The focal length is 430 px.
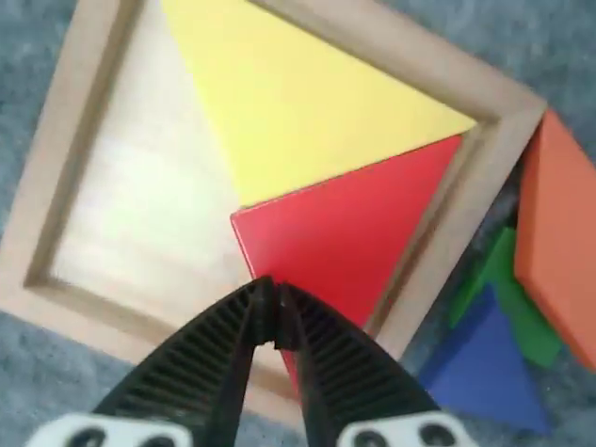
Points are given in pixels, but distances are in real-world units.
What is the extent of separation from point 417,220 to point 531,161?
35 mm

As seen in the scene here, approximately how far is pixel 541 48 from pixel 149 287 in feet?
0.439

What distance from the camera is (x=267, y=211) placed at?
123 millimetres

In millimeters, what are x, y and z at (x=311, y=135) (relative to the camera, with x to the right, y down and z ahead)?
(4, -25, 119)

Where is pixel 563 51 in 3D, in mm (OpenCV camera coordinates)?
(73, -48, 118)

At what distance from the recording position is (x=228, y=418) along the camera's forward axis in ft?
0.298

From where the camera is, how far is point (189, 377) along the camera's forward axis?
8.8 cm

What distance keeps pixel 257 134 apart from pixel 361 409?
2.95 inches

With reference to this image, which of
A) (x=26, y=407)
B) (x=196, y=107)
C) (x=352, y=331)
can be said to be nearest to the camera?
(x=352, y=331)

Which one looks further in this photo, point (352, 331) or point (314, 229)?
point (314, 229)

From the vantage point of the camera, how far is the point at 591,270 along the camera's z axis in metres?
0.119

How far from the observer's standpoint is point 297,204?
12.3cm

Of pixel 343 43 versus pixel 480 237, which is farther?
pixel 480 237

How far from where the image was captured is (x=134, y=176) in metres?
0.128

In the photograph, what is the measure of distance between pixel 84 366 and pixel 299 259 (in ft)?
0.265

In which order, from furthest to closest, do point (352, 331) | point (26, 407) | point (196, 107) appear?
point (26, 407)
point (196, 107)
point (352, 331)

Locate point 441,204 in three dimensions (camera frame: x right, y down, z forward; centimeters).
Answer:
(4.1, -0.5, 12.4)

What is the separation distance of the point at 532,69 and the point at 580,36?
0.051 feet

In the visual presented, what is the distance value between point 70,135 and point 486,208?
11.7 cm

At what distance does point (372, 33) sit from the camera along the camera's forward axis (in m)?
0.110

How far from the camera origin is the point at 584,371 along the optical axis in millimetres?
145

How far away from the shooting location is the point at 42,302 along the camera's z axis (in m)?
0.128
